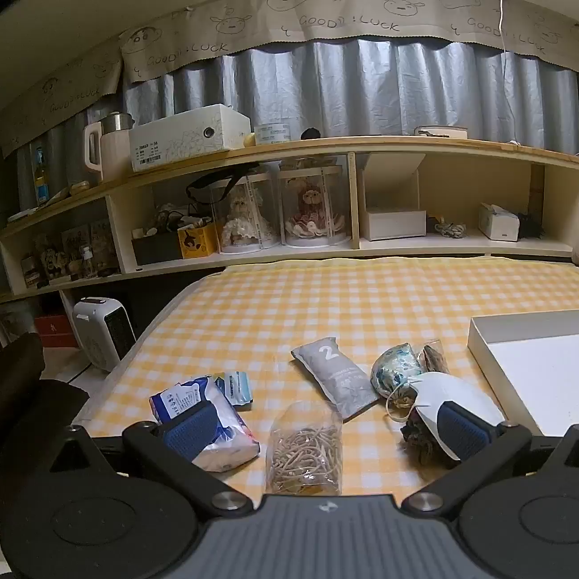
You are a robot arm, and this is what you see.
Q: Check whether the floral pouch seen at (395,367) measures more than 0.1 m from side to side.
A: No.
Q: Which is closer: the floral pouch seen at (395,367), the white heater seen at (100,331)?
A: floral pouch
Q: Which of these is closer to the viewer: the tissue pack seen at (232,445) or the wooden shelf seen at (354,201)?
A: tissue pack
